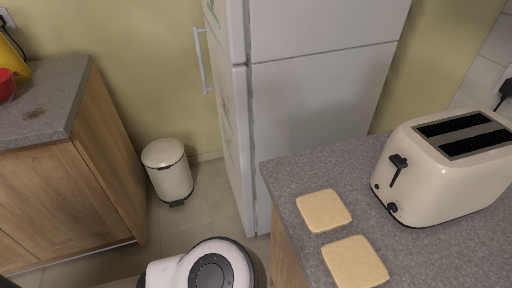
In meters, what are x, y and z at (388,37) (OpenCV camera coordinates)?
(0.450, -0.362, 0.911)

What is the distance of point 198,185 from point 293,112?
1.087m

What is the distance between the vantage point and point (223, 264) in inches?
11.90

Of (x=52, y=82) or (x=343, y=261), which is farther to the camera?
(x=52, y=82)

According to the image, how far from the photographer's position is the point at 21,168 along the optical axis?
0.978 metres

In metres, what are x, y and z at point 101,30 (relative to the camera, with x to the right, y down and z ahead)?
(-0.742, -0.545, 1.287)

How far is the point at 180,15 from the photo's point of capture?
134.6 centimetres

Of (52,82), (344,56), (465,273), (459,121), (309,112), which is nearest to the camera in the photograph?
(465,273)

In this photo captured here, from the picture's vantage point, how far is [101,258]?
149.0 cm

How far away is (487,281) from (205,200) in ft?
4.841

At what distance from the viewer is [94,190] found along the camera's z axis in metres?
1.143

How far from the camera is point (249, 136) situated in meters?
1.017

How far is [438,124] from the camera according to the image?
22.26 inches

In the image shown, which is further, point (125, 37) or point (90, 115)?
point (125, 37)

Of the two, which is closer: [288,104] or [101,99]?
[288,104]

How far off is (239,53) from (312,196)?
45.7cm

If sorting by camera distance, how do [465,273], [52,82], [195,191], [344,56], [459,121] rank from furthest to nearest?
[195,191] → [52,82] → [344,56] → [459,121] → [465,273]

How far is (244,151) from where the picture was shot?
1058 mm

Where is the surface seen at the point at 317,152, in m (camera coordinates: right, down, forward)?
(0.178, 0.025, 0.775)

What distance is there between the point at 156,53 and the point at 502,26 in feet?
4.553

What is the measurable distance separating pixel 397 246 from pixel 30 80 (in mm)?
1457

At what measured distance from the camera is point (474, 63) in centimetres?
74.5

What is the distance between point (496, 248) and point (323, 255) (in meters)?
0.362
